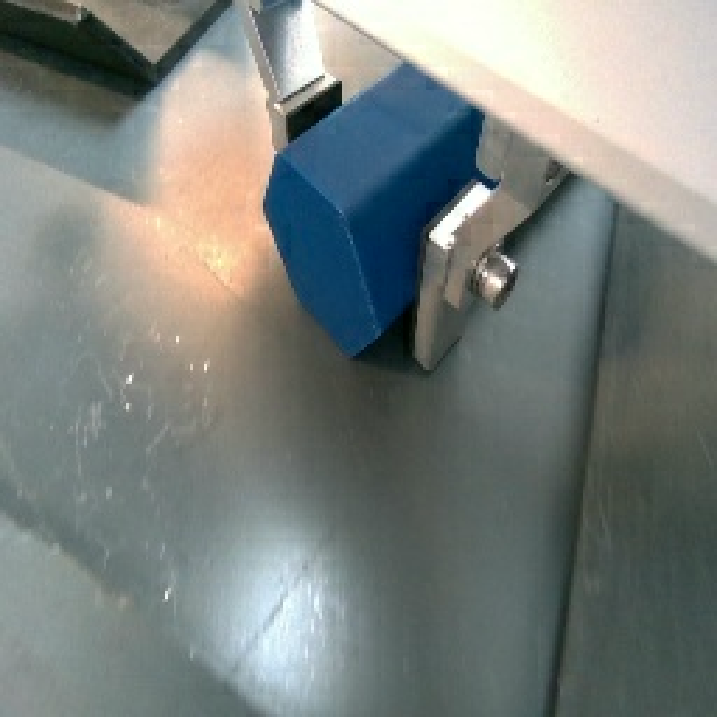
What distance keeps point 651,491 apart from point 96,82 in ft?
0.831

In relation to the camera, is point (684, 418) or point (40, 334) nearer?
point (684, 418)

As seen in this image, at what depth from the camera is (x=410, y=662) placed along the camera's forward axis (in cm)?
10.2

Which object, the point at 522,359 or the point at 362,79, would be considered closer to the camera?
the point at 522,359

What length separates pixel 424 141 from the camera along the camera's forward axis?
113 mm

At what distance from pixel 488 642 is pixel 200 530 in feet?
0.249

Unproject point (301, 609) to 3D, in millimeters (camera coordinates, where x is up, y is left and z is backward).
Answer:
(-47, 12, -108)

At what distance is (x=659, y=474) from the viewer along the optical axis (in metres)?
0.098

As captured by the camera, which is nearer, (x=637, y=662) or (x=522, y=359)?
(x=637, y=662)

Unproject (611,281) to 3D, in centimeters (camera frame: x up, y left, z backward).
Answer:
(1.9, -8.4, -14.0)

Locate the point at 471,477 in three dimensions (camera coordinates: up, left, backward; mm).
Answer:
(-25, -34, -121)

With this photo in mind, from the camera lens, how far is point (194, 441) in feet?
0.419

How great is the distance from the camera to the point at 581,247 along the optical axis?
15.6 cm

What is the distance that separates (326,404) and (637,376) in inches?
3.36

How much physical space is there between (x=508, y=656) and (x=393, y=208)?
3.35 inches

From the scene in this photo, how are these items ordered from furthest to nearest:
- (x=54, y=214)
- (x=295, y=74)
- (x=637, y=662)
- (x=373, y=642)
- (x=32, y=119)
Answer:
(x=32, y=119) → (x=54, y=214) → (x=295, y=74) → (x=373, y=642) → (x=637, y=662)

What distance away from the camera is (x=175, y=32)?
0.709 feet

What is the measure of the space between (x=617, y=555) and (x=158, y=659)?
0.331ft

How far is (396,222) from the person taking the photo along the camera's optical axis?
4.34 inches

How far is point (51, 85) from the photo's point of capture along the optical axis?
0.210 m

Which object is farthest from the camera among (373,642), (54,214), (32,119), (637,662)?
(32,119)

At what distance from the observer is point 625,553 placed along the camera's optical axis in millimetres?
95
